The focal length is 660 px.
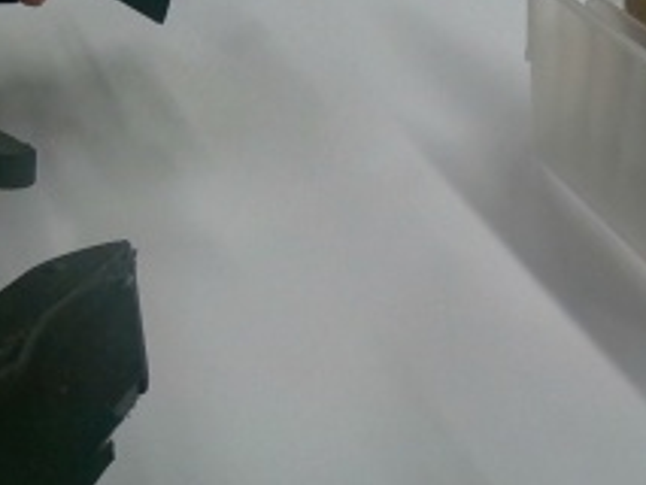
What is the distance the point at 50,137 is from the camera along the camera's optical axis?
324mm

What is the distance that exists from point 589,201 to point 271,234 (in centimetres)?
12.5

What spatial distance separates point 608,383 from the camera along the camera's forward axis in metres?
0.205

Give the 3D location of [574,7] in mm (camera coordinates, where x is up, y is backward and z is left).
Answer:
(67, -178, -72)

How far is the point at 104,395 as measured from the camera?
7.9cm

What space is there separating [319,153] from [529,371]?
0.131 metres

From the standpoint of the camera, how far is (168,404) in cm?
23.2

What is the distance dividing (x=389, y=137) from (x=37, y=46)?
20.6cm

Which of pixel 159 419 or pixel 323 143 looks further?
pixel 323 143

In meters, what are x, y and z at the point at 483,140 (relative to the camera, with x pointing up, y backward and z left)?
(0.044, -0.276, -0.069)

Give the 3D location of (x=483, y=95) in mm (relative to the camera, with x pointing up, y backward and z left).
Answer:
(67, -292, -73)

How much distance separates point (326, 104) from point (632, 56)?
164mm

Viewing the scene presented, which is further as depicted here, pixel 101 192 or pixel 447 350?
pixel 101 192

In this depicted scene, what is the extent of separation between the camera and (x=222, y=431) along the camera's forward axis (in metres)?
0.222

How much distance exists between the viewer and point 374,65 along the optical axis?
317 millimetres

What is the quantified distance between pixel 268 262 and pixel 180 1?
0.627 feet

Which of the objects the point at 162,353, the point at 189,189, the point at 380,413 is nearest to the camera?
the point at 380,413

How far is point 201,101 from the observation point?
0.321 m

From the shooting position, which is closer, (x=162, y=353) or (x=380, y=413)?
(x=380, y=413)

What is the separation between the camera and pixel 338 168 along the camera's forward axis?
11.07 inches

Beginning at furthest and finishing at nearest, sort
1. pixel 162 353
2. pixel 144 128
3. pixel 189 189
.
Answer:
pixel 144 128 > pixel 189 189 > pixel 162 353

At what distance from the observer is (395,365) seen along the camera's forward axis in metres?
0.224

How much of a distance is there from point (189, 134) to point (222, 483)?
16.0 centimetres
